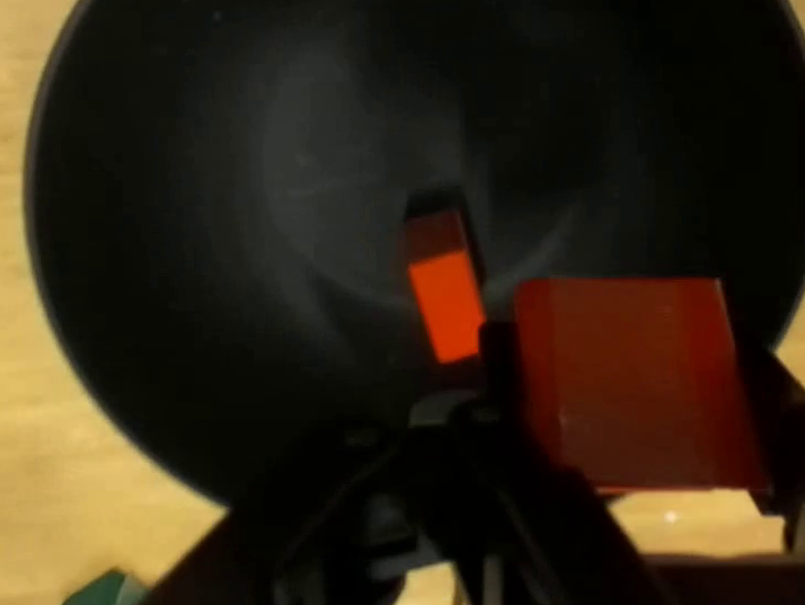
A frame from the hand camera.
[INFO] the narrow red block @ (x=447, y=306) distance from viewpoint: 22 cm
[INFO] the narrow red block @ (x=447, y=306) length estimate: 4 cm
